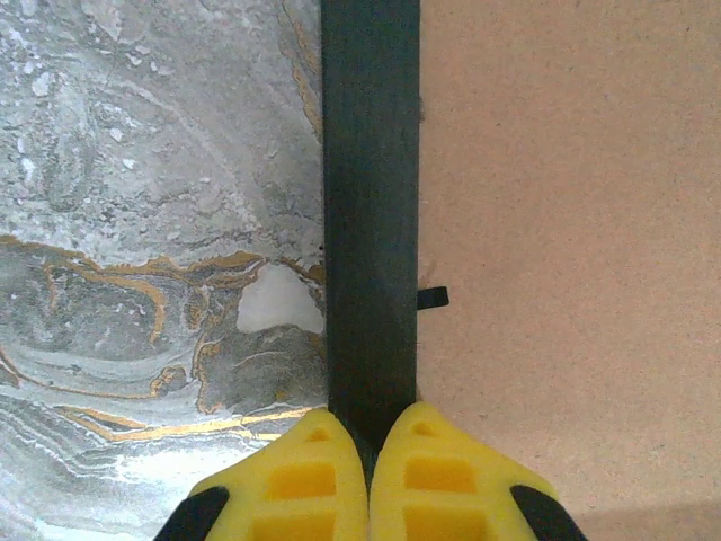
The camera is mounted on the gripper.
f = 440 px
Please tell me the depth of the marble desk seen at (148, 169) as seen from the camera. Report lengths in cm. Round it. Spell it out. ten centimetres
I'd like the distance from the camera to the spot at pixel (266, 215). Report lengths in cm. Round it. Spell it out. eleven centimetres
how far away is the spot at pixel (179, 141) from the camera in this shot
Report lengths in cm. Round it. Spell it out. ten centimetres
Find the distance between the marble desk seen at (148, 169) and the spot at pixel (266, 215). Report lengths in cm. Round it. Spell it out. three centimetres
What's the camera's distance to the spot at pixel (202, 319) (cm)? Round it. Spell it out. eleven centimetres
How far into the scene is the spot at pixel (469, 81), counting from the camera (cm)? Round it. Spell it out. ten centimetres
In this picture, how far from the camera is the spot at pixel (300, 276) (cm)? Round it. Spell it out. eleven centimetres
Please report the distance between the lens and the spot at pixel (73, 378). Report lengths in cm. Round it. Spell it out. eleven centimetres
